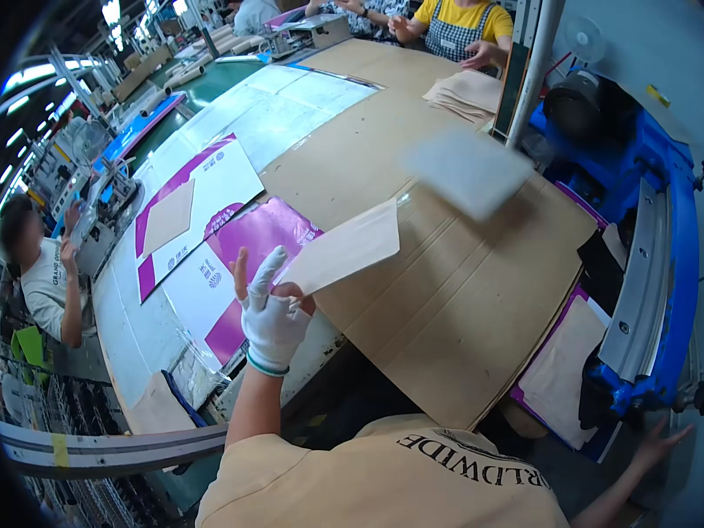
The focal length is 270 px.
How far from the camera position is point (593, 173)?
1.419 ft

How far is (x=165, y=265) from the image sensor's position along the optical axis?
1.988 feet

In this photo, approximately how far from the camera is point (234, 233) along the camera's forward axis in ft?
1.928

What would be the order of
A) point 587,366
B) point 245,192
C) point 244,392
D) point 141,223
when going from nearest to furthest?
point 587,366, point 244,392, point 245,192, point 141,223

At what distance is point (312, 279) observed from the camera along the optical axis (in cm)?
32.6

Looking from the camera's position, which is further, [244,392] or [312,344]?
[312,344]

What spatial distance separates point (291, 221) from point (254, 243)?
3.82 inches

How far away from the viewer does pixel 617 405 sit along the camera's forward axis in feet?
0.513

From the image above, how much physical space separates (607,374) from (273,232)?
2.023ft

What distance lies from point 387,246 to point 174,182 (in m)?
0.832

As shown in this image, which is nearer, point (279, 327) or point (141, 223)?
point (279, 327)

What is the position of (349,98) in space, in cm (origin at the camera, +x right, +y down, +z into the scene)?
(-1.8, -51.0, 72.6)

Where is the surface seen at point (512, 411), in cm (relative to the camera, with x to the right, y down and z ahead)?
(29.1, 27.5, 38.2)

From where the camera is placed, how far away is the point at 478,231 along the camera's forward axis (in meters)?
0.473

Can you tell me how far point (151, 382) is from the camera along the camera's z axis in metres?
0.454

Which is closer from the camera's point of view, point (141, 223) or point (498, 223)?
point (498, 223)

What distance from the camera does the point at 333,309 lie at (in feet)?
1.521

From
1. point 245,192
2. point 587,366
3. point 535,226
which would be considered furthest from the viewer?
point 245,192

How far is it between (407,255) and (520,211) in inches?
10.53

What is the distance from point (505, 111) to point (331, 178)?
0.424 m

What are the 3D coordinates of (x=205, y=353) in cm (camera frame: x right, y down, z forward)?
(-31.7, 18.8, 49.7)

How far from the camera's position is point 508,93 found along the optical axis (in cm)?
41.1

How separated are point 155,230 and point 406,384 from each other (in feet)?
2.634
